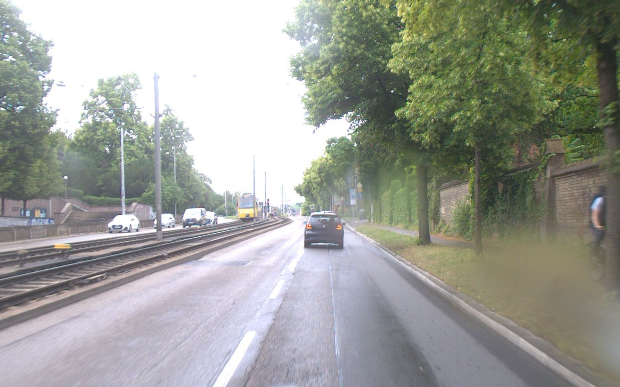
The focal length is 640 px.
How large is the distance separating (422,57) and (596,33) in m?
6.94

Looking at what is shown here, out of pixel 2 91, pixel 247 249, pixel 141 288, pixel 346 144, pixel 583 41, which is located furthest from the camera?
pixel 346 144

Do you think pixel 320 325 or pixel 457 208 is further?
pixel 457 208

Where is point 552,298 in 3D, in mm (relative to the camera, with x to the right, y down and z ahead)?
(3440, 1420, 8888)

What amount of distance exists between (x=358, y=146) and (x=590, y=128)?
31.5 metres

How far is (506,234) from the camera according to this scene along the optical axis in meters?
22.0

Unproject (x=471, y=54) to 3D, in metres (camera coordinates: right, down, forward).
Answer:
(3.89, -3.20, 15.29)

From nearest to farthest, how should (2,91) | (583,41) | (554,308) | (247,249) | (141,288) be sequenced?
(554,308) → (583,41) → (141,288) → (247,249) → (2,91)

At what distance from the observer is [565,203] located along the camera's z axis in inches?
712

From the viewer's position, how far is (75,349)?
683 cm

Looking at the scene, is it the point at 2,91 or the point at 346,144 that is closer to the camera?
the point at 2,91

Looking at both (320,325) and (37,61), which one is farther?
(37,61)

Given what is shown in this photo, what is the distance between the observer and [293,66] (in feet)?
85.8

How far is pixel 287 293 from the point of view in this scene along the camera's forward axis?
36.9ft

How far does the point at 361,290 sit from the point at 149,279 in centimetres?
463

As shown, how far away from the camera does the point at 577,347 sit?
6.37m

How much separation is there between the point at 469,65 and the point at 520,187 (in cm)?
766

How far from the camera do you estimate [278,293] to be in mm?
11344

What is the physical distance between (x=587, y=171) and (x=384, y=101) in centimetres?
741

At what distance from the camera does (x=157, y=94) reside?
2968cm

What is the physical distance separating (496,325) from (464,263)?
606 centimetres

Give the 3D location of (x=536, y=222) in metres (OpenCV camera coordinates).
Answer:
(7.18, 0.89, 19.87)

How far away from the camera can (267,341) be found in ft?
23.8
